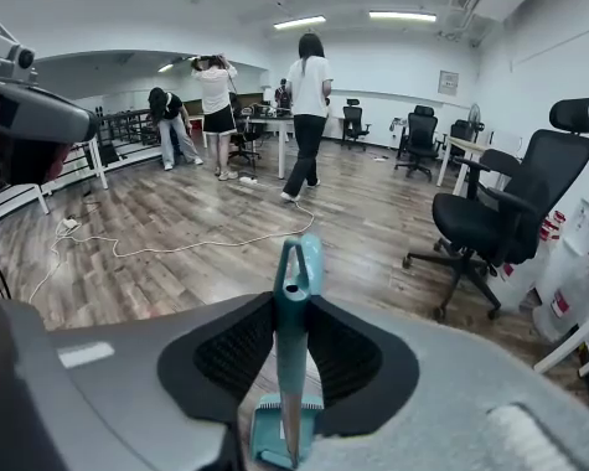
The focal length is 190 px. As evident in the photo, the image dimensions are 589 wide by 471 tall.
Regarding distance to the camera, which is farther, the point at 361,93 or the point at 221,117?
the point at 361,93

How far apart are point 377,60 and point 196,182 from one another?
15.483ft

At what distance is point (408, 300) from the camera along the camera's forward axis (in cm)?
88.2

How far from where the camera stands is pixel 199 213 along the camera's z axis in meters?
1.48

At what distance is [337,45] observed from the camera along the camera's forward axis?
3.08 metres

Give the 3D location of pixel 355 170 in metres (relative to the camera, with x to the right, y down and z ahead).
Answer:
(0.921, -0.961, 2.593)

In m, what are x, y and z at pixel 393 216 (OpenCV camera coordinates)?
(0.902, -0.155, 1.568)

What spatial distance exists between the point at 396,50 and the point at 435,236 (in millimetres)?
4455

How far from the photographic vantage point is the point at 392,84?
10.308 feet

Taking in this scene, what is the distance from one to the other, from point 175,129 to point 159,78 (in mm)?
5262

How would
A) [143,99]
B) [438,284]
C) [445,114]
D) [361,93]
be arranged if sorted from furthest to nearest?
[143,99], [361,93], [445,114], [438,284]

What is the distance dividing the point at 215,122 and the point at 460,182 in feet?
8.98

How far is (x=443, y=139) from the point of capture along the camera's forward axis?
10.472ft

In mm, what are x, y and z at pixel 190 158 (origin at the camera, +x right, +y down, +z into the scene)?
(-1745, -1242, 2661)

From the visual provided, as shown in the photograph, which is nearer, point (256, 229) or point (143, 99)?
point (256, 229)

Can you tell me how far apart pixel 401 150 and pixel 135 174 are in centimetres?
513.6

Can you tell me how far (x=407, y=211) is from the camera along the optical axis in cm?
164.1

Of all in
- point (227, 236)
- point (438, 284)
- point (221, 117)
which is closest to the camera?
point (438, 284)

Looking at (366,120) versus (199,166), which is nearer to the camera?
(199,166)

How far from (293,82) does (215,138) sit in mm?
1176

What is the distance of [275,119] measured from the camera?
183.0 centimetres

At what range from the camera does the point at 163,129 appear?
85.82 inches

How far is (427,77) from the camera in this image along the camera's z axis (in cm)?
266.1
